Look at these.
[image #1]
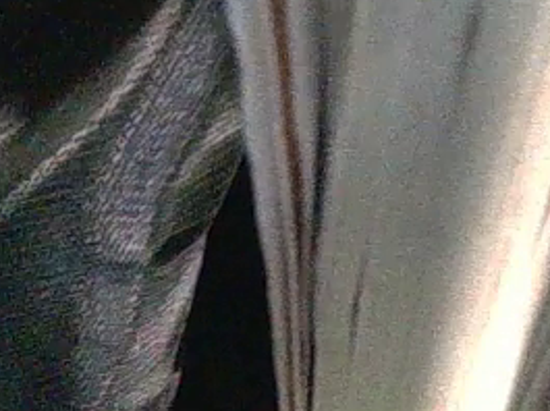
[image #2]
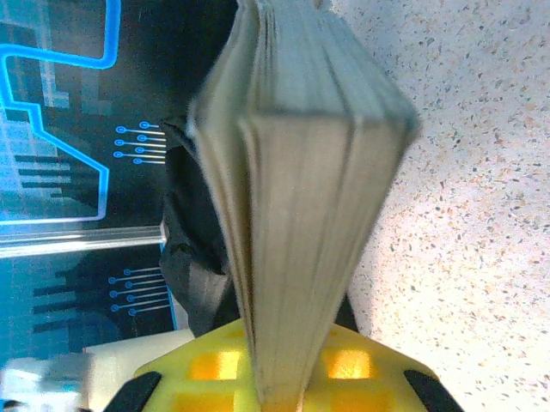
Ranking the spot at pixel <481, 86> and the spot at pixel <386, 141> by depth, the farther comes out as the spot at pixel <481, 86>.
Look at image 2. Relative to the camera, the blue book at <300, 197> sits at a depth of 0.047 metres.
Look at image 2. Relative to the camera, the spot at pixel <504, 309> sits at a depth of 0.183 metres.
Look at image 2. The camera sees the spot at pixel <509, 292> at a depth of 0.181 metres.
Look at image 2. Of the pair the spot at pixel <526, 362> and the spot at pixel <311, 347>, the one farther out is the spot at pixel <526, 362>.
